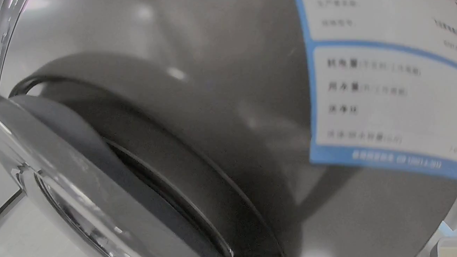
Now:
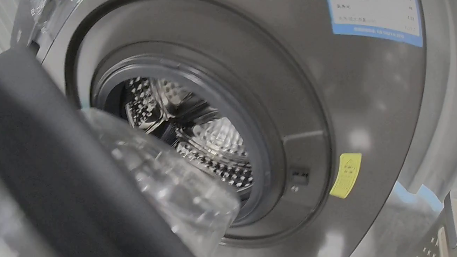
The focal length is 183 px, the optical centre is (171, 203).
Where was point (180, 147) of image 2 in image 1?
hidden
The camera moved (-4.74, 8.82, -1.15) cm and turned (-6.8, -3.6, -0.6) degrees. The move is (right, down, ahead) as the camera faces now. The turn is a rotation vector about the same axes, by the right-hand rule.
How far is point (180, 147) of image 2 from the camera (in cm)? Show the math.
In image 1: hidden, so can't triangulate
Depth by eye ≈ 62.9 cm
